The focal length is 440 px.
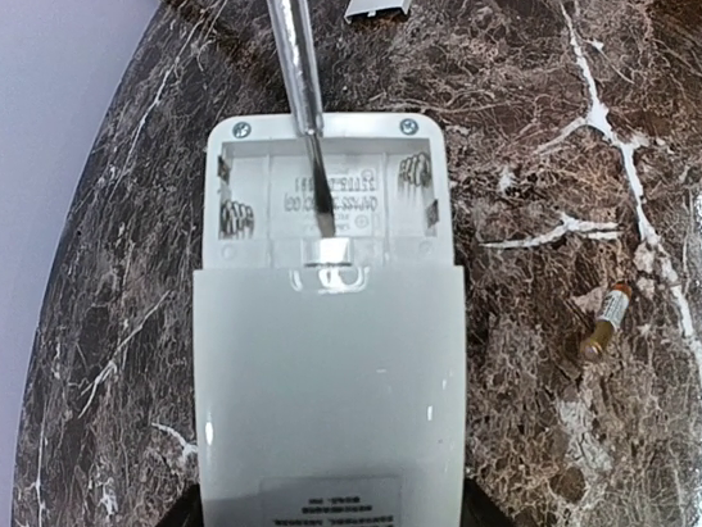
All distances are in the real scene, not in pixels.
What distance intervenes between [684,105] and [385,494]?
246 mm

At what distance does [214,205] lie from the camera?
87 mm

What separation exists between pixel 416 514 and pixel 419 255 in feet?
0.17

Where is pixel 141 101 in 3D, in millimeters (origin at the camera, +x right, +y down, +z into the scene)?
(-263, -207, 489)

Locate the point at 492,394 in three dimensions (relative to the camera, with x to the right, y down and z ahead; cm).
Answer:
(6.7, 6.1, 19.5)

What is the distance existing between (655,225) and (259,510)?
0.21 meters

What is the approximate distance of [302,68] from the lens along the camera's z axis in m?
0.08

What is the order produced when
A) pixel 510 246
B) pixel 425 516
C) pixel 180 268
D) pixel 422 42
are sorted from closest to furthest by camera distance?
pixel 425 516
pixel 510 246
pixel 422 42
pixel 180 268

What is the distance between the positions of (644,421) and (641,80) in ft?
0.60

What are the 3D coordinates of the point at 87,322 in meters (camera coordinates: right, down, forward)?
(-0.265, 0.059, 0.386)

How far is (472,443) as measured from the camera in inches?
7.53

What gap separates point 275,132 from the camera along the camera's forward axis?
8.9 centimetres

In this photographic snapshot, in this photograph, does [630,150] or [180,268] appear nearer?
[630,150]

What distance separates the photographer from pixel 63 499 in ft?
1.08

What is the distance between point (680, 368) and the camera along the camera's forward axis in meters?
0.15

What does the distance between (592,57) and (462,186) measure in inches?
4.74

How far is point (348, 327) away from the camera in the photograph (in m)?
0.08

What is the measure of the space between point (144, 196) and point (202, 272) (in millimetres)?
371

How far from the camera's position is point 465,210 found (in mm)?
233

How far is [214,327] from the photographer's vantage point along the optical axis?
81mm

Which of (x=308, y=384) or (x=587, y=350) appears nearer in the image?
(x=308, y=384)

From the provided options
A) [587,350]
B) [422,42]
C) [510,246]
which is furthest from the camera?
[422,42]

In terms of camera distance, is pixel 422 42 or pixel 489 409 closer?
pixel 489 409
